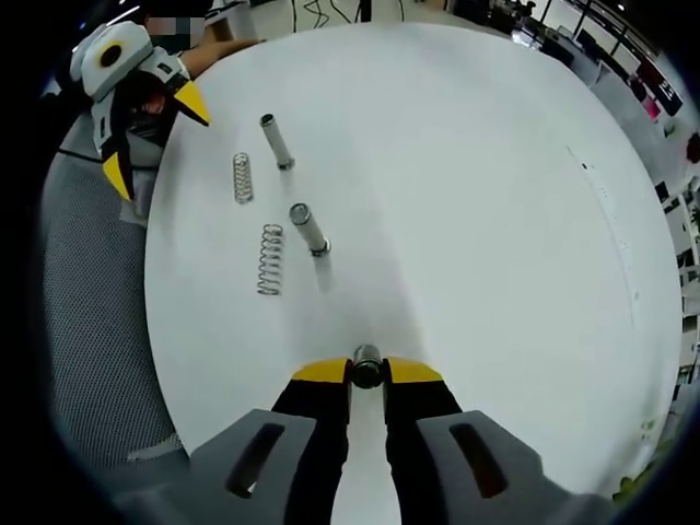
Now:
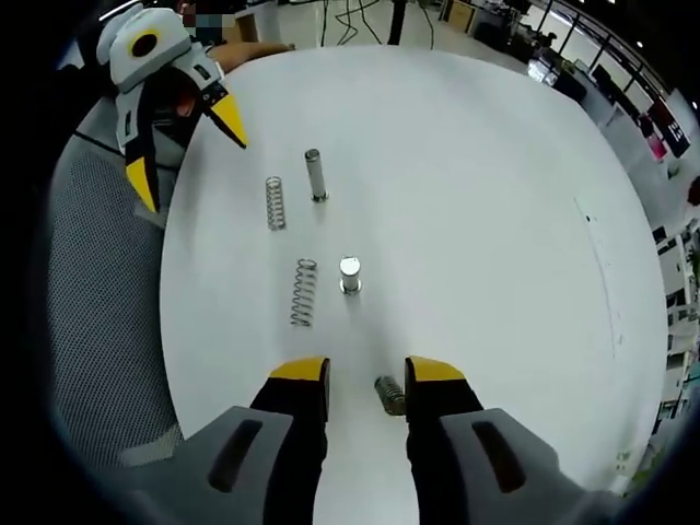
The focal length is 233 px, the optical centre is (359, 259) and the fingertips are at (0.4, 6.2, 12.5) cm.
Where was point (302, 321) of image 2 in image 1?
[270, 289]
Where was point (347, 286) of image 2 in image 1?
[314, 247]
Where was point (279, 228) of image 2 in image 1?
[247, 200]
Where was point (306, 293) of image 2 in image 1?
[273, 260]
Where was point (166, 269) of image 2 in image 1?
[150, 263]
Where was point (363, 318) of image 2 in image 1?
[334, 280]
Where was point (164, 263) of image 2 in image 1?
[148, 258]
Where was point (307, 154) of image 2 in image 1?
[264, 119]
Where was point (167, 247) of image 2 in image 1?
[150, 243]
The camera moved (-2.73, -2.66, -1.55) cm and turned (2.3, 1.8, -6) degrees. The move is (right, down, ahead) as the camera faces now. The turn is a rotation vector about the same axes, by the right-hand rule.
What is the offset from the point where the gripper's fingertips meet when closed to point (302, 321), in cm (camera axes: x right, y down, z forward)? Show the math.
Match in image 1: (270, 289)
Lens distortion: small
Corrected for the turn = (270, 289) rotated by (-2.3, -1.8, 6) degrees = (258, 289)
Parallax in x = 258 - 302 = -44 px
Pixels from centre = 258 - 359 = -101 px
Depth = (focal length * move right - pixels from centre * move ahead) / parallax = (233 * (-2.73) - (-101) * (-1.55)) / (-44) = (-636.09 - 156.55) / (-44) = -792.64 / (-44) = 18.0 cm
Right of the camera ≈ -4.6 cm
Down from the camera ≈ 5.0 cm
From the fingertips = (right, down, depth) - fingertips = (-4.6, 5.0, 18.0) - (0.4, 6.2, 12.5) = (-5.0, -1.2, 5.5) cm
Would the fingertips close on that exact spot? no
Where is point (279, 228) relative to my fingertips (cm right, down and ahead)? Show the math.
Match in image 1: (247, 200)
Lens distortion: too large to triangulate
Depth by eye ≈ 19.8 cm
Right of the camera ≈ -7.1 cm
Down from the camera ≈ -2.9 cm
From the fingertips = (right, down, depth) - fingertips = (-7.1, -2.9, 19.8) - (0.4, 6.2, 12.5) = (-7.5, -9.1, 7.3) cm
Would the fingertips close on that exact spot? no
